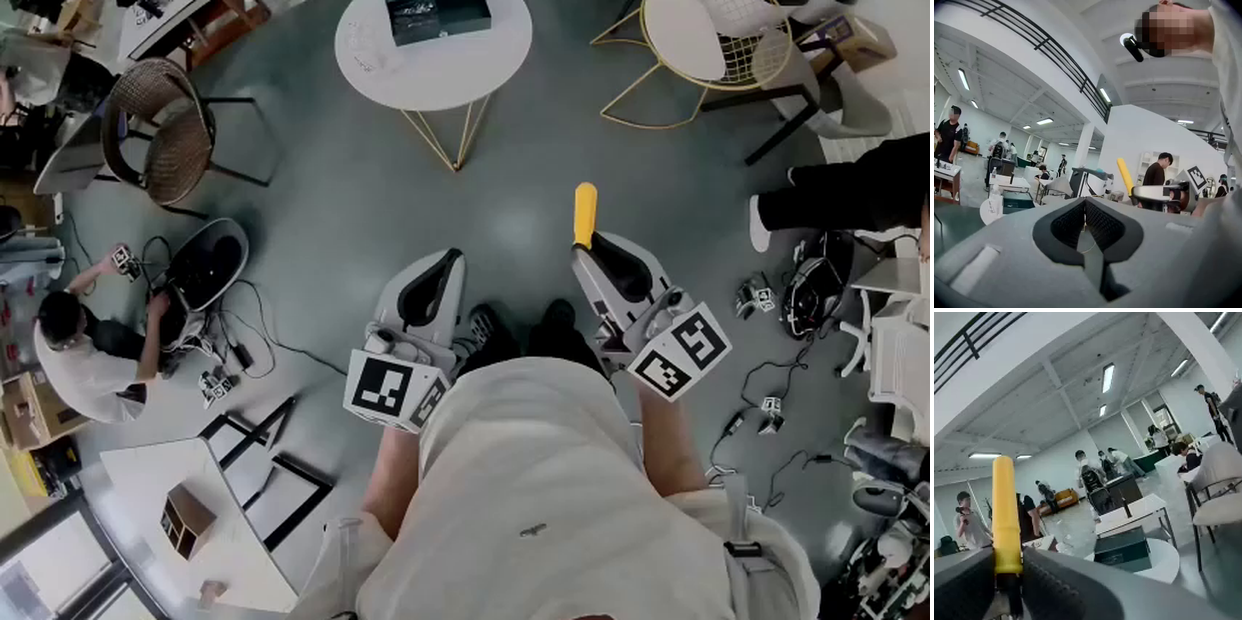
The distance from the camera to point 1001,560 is 0.08 m.
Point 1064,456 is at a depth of 6.29 m.
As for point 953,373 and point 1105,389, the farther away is point 1105,389.
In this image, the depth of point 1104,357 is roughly 3.00 m.
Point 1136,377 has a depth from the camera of 4.41 m.
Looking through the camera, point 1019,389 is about 2.46 m away.
